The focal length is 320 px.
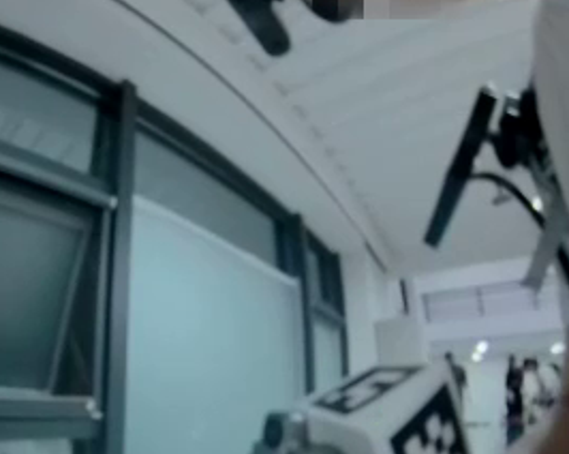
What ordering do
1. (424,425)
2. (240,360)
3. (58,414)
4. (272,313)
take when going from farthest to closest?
(272,313) > (240,360) > (58,414) > (424,425)

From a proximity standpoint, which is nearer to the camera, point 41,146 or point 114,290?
point 114,290

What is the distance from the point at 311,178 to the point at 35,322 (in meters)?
1.997

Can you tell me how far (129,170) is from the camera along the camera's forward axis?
125.2 centimetres

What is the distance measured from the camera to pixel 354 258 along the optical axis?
11.275 ft

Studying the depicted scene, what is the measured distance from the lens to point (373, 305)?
3247 millimetres

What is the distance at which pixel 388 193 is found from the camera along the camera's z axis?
3.082 metres

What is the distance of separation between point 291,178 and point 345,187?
588mm

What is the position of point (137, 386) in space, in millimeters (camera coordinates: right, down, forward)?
(-505, 570, 1001)

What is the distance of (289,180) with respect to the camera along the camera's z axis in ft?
8.013

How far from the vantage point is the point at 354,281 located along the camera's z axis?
10.921ft

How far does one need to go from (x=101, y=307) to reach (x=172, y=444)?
653 mm

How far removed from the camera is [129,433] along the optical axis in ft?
2.894

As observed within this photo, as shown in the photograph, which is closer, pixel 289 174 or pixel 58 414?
pixel 58 414

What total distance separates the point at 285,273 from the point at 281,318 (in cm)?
46.6

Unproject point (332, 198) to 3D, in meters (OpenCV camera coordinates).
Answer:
(0.356, -0.216, 2.691)

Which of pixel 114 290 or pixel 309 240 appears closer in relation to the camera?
pixel 114 290

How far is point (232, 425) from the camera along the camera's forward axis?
1.420 metres

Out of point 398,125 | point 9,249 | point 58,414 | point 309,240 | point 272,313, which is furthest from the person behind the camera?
point 309,240

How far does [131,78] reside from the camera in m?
1.482

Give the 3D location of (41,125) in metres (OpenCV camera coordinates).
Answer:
(-0.966, -0.530, 1.197)

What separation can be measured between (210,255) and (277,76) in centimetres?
109.7

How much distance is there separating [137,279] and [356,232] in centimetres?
231.4
